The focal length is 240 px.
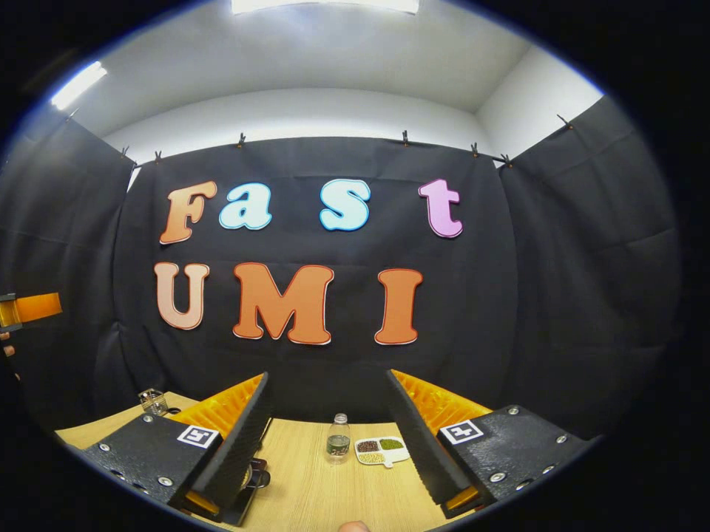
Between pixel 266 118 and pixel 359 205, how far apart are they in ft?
2.995

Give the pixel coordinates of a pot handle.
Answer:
[258,476]

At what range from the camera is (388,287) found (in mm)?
746

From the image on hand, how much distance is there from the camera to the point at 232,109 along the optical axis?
100.1cm

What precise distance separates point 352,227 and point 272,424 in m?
0.787

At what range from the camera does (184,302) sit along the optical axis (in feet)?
2.133

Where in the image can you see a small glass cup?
(152, 401)

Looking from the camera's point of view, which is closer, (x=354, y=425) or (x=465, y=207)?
(x=354, y=425)

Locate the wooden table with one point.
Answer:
(324,496)

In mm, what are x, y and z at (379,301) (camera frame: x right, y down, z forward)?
(80, 129, 736)

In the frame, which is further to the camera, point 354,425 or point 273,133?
point 273,133

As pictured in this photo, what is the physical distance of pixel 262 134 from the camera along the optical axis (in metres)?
0.989

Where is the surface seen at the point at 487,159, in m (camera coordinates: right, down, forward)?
(0.676, -0.593, 0.908)

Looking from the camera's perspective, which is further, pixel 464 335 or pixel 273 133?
pixel 273 133

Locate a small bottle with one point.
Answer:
(337, 437)

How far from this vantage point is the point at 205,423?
62 millimetres

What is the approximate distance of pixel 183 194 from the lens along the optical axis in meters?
0.705

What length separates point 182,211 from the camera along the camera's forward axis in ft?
2.277

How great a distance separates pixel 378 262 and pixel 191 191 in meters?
0.782

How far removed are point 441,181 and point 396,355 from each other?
0.753 meters

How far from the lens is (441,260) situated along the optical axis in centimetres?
78.1
